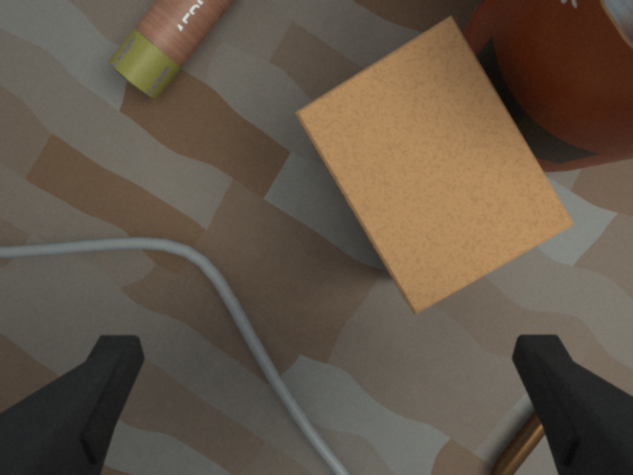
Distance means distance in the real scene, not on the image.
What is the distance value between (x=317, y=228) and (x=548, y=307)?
3.74 inches

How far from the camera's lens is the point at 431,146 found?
0.409 feet

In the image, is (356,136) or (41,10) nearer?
(356,136)

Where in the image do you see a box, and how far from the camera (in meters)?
[433, 166], 0.125 meters

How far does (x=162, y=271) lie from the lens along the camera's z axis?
7.80 inches

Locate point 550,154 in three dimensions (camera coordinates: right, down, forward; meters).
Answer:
(0.072, -0.026, 0.149)

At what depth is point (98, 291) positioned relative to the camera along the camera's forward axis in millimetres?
201

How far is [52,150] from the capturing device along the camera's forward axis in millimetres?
199

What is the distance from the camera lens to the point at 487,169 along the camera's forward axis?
0.12m

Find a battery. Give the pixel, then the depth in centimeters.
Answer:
(165,42), 17.4 centimeters

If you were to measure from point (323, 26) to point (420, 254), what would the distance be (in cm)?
11.0

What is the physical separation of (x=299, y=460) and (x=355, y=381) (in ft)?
0.13

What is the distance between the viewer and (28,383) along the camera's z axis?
205 millimetres

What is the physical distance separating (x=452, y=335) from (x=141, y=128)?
150 mm

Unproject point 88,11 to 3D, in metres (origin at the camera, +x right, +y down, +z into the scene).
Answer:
(-0.092, -0.091, 0.195)

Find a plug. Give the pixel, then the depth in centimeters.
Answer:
(519, 447), 18.4 centimeters

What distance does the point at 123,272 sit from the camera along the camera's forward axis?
0.20 m

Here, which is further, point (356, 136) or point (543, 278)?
point (543, 278)

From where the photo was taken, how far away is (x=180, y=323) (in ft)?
0.65
